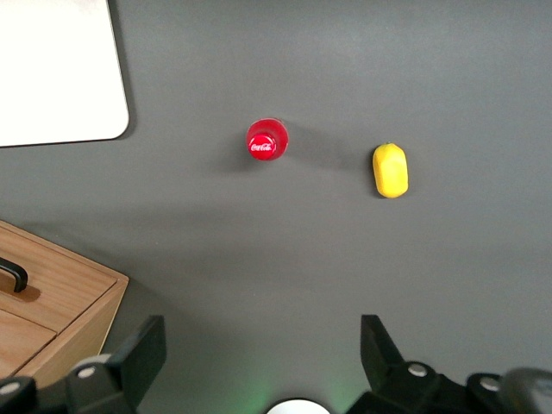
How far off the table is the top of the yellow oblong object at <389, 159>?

1.8 inches

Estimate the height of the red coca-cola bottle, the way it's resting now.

5.3 inches

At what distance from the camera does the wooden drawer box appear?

17.4 inches

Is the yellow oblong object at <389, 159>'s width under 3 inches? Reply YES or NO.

YES

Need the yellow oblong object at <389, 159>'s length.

3.1 inches

